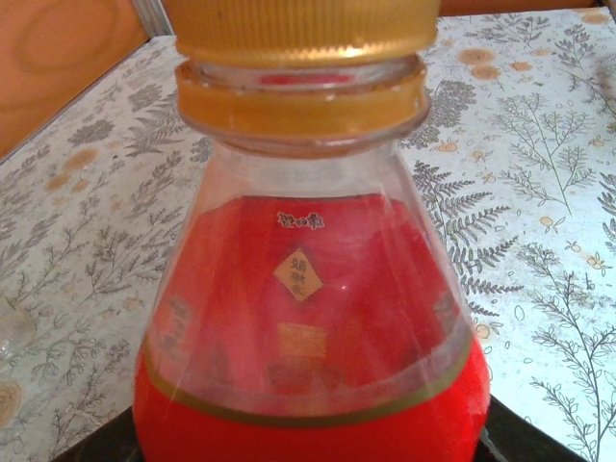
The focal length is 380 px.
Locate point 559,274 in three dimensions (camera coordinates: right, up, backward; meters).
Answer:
(0.164, -0.029, -0.242)

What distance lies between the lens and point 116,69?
0.619 m

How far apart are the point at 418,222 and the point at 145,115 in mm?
391

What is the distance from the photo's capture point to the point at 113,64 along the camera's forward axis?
66.5 cm

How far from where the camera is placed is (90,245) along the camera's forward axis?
0.341 m

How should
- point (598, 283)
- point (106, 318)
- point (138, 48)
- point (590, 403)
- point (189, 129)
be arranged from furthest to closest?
point (138, 48) > point (189, 129) > point (106, 318) > point (598, 283) > point (590, 403)

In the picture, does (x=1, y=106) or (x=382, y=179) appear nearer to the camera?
(x=382, y=179)

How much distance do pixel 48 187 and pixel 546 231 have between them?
0.489 meters

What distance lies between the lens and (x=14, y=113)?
0.532m

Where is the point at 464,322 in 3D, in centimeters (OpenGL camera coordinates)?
(9.4, -5.6, -22.7)

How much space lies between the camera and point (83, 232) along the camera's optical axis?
1.167 feet

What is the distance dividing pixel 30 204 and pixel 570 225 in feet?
1.669

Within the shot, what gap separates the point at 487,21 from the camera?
0.497 metres

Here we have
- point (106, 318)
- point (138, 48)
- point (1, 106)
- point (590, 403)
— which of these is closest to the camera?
point (590, 403)

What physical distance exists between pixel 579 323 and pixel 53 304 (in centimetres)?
37.7

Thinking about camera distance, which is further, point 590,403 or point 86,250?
point 86,250

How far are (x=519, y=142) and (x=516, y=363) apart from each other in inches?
8.11

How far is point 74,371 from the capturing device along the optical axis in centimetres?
25.9

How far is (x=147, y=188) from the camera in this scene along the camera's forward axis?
1.259 feet

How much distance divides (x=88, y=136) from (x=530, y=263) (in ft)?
1.688

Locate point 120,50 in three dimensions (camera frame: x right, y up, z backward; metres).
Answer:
(-0.344, 0.329, -0.681)

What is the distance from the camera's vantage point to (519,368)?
210 millimetres

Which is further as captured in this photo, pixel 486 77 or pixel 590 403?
pixel 486 77
